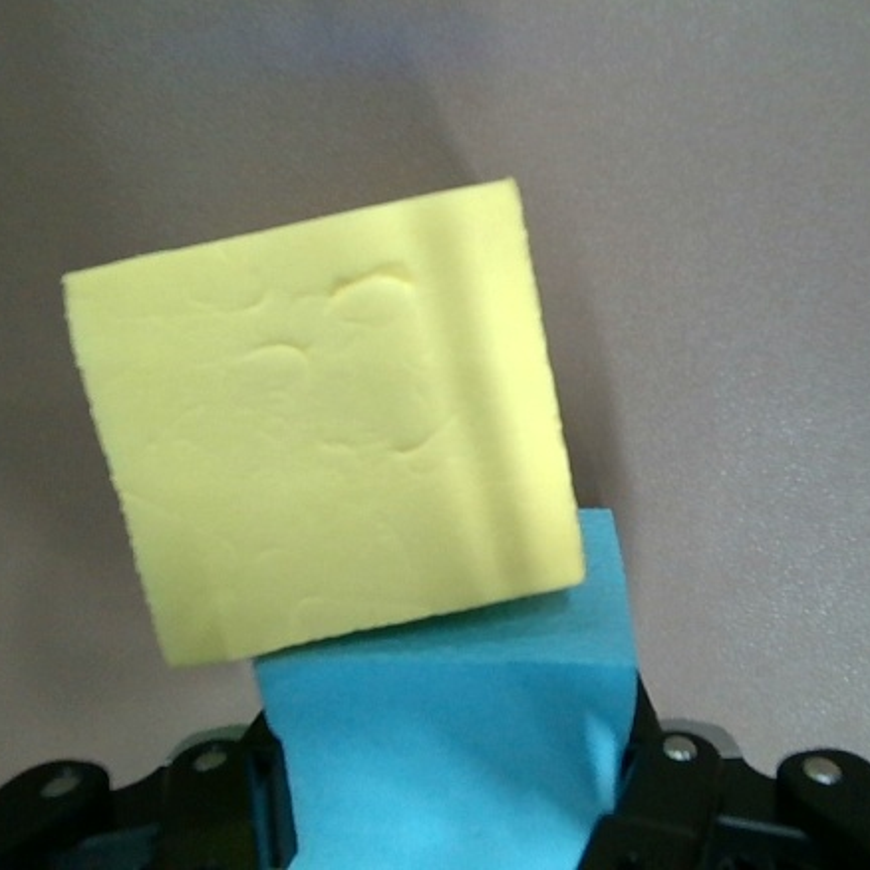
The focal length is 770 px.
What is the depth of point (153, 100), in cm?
15.6
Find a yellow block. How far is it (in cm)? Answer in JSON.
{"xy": [322, 394], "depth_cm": 10.2}
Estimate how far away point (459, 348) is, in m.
0.10
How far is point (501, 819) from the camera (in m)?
0.12
